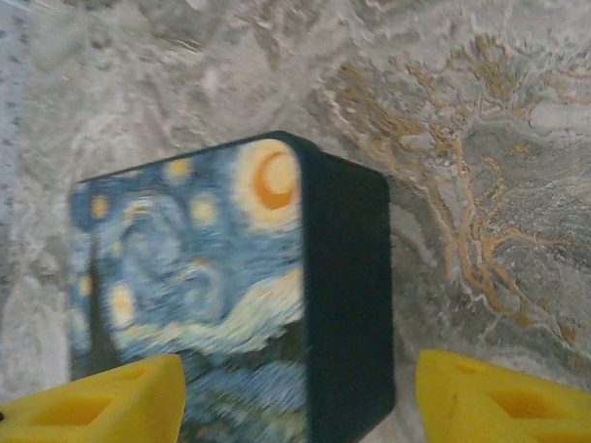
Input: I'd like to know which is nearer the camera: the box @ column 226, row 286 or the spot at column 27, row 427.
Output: the spot at column 27, row 427
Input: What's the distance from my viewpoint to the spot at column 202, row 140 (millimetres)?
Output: 271mm
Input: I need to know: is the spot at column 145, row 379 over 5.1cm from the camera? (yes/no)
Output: yes
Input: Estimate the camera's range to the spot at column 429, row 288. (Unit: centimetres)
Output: 17.4cm
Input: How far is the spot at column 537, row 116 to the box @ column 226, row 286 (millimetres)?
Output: 140mm
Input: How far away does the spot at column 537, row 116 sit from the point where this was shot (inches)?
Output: 5.9in
